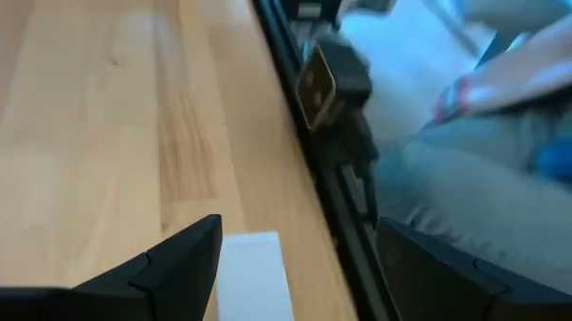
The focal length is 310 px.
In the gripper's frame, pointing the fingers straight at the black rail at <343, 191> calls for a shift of 39 mm right and 24 mm down.
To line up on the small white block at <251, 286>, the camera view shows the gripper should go down.
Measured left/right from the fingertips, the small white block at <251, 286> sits 19 mm left.
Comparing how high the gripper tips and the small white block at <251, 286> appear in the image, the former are higher.
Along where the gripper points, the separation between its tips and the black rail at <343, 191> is 91 mm.
